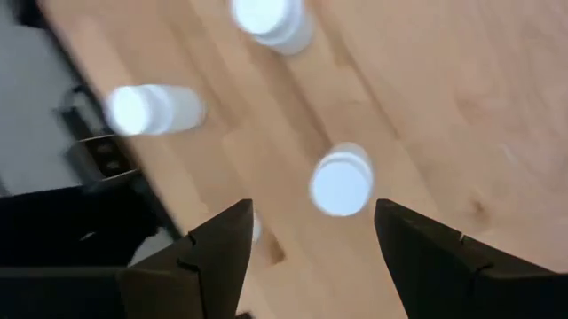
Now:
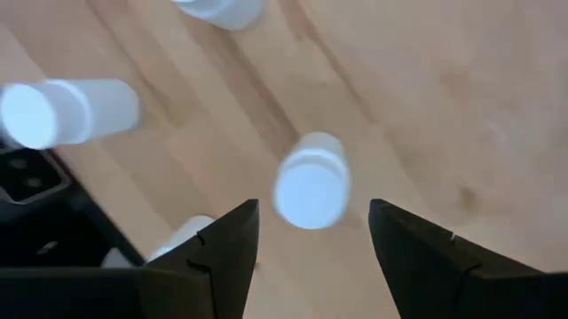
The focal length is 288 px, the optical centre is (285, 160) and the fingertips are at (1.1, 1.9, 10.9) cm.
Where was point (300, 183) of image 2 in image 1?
[333, 177]
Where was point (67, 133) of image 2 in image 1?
[155, 124]
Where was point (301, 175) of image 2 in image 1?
[334, 171]
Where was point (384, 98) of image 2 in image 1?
[408, 118]
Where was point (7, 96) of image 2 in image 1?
[118, 93]
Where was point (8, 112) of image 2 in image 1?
[118, 105]
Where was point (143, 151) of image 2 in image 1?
[200, 148]
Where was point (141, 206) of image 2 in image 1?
[191, 194]
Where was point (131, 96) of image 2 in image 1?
[197, 101]
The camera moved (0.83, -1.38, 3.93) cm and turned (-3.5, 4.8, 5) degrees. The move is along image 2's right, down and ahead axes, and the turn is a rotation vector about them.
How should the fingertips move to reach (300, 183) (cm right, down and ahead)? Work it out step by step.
Match in image 1: (333, 177)
Lens distortion: small
With the camera's turn undone = (333, 177) rotated by (3.5, -4.8, -5) degrees = (309, 156)
Disparity in y = 156 - 183 = -27 px
Pixels from centre = 156 - 160 = -4 px
Depth = (focal length · move down - pixels from centre · move ahead) / disparity = (288 · (-1.38) - (-4) · 3.93) / (-27) = (-397.44 - (-15.72)) / (-27) = -381.72 / (-27) = 14.1 cm
Right of the camera = (x - centre x) · depth / focal length = (300 - 285) · 14.1 / 288 = 0.7 cm
Down from the camera = (y - centre y) · depth / focal length = (183 - 160) · 14.1 / 288 = 1.1 cm
Offset = (right, down, depth) - fingertips = (0.7, 1.1, 14.1) - (1.1, 1.9, 10.9) = (-0.4, -0.8, 3.2) cm
Between the fingers? no
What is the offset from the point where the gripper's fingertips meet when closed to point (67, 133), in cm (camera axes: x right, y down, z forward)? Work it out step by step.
Match in image 1: (155, 124)
Lens distortion: small
With the camera's turn undone = (155, 124) rotated by (3.5, -4.8, -5) degrees = (120, 117)
Disparity in x = 120 - 67 = 53 px
Pixels from centre = 120 - 285 = -165 px
Depth = (focal length · move right - pixels from centre · move ahead) / disparity = (288 · 0.83 - (-165) · 3.93) / 53 = (239.04 - (-648.45)) / 53 = 887.49 / 53 = 16.7 cm
Right of the camera ≈ -12.8 cm
Down from the camera ≈ -1.6 cm
Offset = (right, down, depth) - fingertips = (-12.8, -1.6, 16.7) - (1.1, 1.9, 10.9) = (-13.9, -3.5, 5.8) cm
Between the fingers? no
